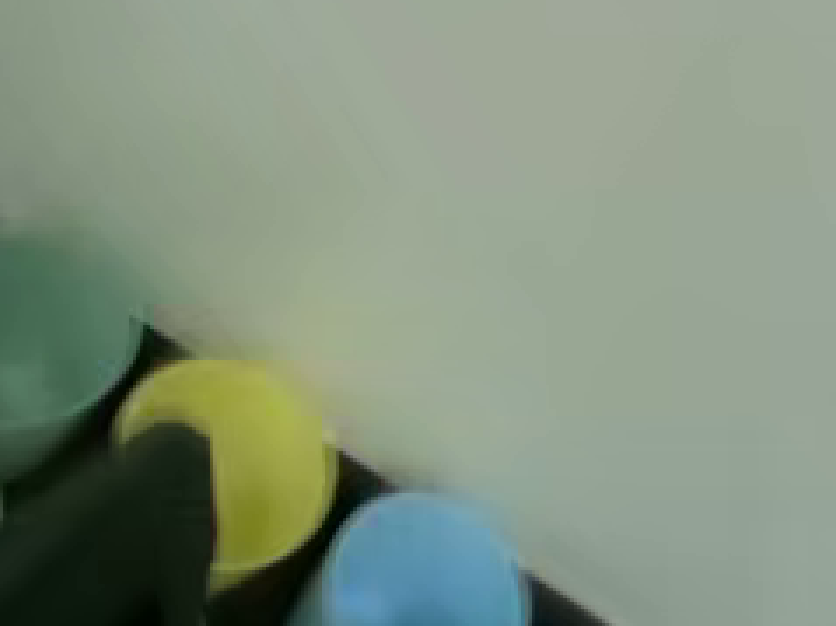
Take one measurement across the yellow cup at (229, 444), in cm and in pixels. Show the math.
Actual size ≈ 7.7 cm
Opposite edges: (179, 364), (294, 548)
Size in the image = √((294 − 179)² + (548 − 364)²) = 217 px
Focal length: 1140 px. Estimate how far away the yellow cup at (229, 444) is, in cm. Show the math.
Depth = focal length × actual size ÷ size in the image = 1140 × 7.7 ÷ 217 = 40.5 cm
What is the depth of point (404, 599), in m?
0.400
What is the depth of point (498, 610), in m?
0.407
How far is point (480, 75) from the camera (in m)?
0.329
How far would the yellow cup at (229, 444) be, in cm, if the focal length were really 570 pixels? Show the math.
Depth = focal length × actual size ÷ size in the image = 570 × 7.7 ÷ 217 = 20.2 cm
